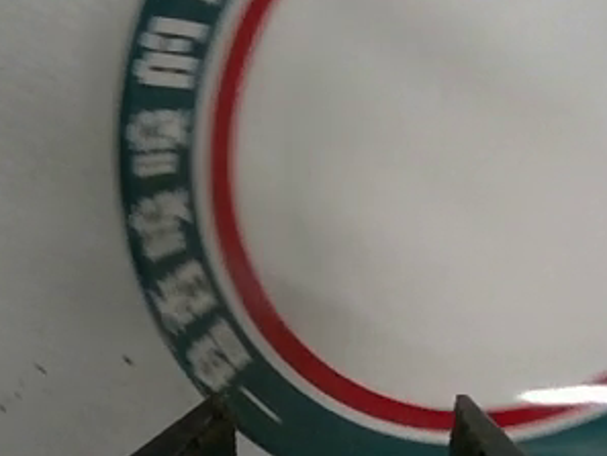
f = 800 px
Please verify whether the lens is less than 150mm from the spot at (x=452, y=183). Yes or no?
no

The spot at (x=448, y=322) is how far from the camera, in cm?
22.6cm

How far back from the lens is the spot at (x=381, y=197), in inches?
8.3in

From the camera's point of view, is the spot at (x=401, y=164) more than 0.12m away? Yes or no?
yes

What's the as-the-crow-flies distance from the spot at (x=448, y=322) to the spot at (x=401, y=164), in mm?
49mm

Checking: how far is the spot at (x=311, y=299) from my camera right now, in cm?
21.6cm

